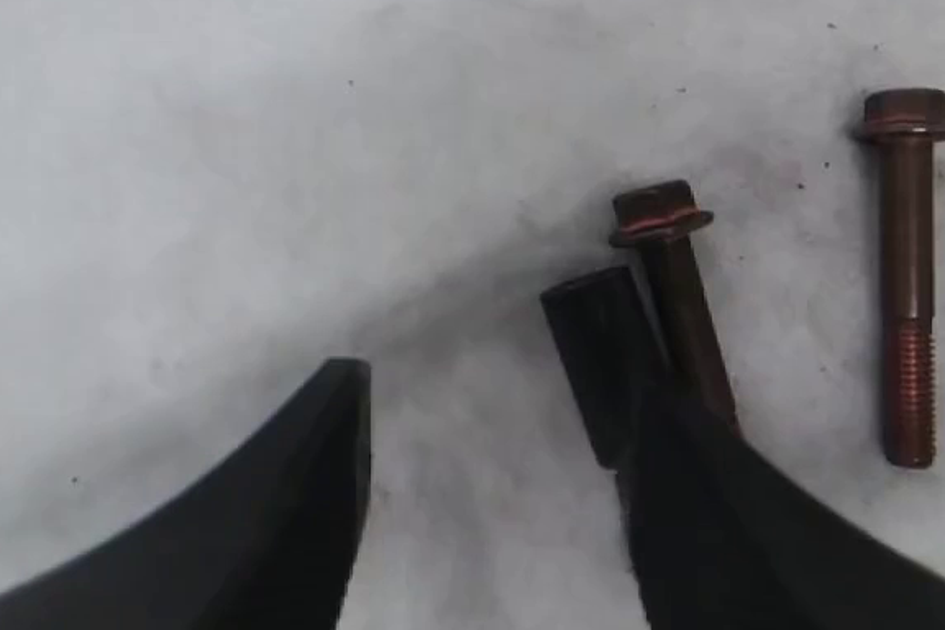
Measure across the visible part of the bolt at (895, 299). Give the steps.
True size ≈ 7.0 cm
Edges: (883, 435), (914, 89)
Apparent size = √((914 - 883)² + (435 - 89)²) = 347 px
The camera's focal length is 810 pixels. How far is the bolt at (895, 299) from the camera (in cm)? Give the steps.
Depth = focal length · true size / apparent size = 810 · 7.0 / 347 = 16.3 cm
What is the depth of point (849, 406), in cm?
16.6
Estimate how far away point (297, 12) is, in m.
0.159
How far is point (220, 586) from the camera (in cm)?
6.3
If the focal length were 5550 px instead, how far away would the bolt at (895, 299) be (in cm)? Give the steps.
Depth = focal length · true size / apparent size = 5550 · 7.0 / 347 = 112.0 cm
